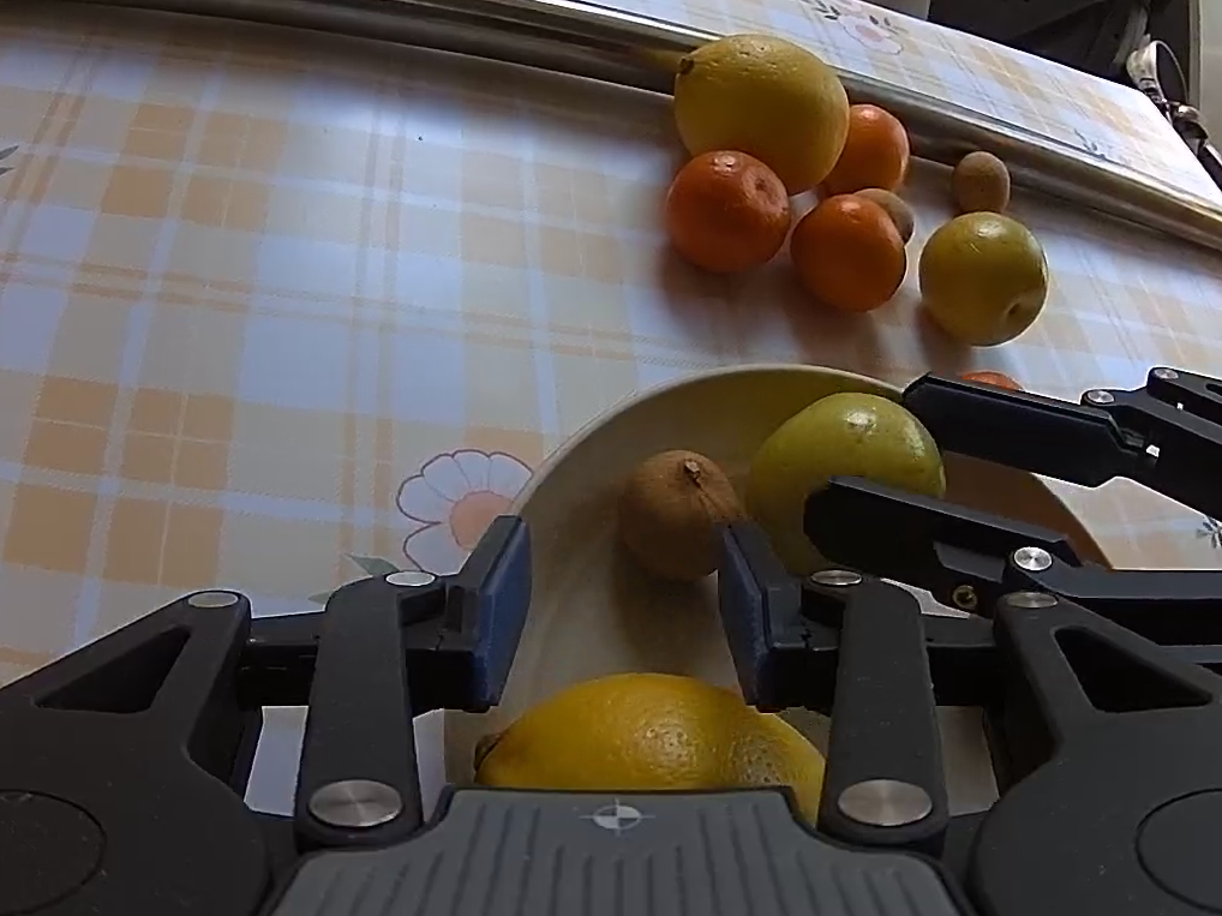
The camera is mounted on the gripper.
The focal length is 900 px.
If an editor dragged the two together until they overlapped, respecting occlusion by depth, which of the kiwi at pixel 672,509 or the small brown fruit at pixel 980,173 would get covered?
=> the small brown fruit
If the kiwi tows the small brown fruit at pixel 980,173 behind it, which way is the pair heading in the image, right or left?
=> left
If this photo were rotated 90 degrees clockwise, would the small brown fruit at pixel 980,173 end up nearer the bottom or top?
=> bottom
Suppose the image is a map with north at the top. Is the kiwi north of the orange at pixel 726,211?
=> no
